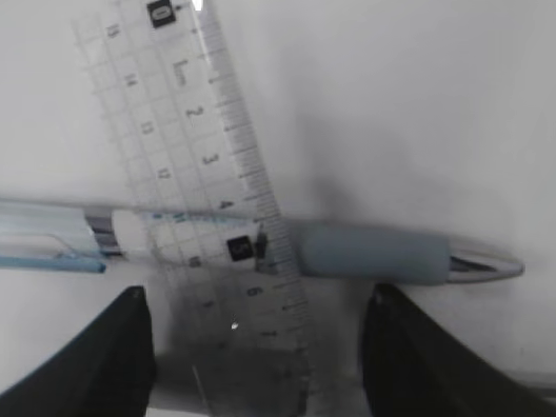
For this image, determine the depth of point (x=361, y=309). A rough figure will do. 0.12m
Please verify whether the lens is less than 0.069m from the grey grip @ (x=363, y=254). nope
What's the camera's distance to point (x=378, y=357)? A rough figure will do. 0.11m
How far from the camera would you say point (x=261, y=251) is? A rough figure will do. 0.11m
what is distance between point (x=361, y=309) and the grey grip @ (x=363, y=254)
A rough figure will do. 0.02m
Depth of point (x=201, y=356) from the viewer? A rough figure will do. 0.13m
